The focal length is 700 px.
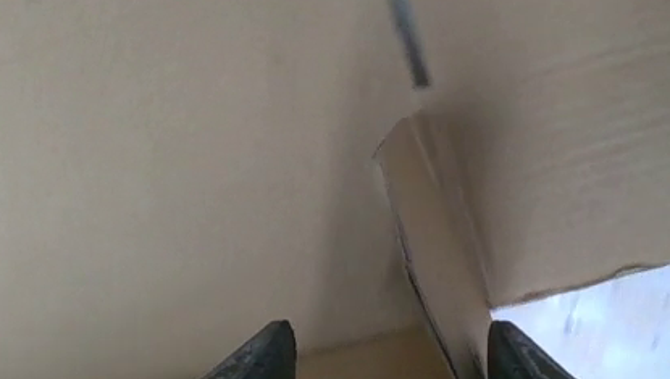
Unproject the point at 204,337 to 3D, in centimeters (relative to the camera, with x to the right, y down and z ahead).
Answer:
(-3.7, 4.3, 20.4)

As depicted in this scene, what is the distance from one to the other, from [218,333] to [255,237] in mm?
32

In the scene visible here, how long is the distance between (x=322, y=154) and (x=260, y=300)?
0.152ft

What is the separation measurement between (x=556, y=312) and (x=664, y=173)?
0.157 ft

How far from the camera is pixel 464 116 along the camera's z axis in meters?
0.169

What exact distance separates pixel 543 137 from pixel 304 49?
0.063 meters

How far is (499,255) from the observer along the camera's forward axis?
0.584 feet

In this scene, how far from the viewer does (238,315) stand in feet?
0.657

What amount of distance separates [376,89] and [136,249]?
3.17 inches

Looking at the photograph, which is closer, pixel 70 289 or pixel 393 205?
pixel 393 205

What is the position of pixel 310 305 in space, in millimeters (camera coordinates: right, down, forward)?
(-6, 33, 196)

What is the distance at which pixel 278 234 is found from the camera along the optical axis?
19.1cm

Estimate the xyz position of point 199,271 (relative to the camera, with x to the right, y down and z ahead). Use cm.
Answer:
(-3.7, 2.3, 19.8)

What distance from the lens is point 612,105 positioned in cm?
16.2

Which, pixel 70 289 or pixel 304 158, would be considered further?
pixel 70 289

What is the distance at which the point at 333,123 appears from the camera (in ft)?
0.592

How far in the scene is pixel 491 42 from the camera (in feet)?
0.536

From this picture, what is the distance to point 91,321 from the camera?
0.681 ft

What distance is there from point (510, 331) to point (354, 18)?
8.5cm

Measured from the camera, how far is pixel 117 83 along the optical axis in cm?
18.6

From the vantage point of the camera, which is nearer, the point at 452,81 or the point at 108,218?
the point at 452,81
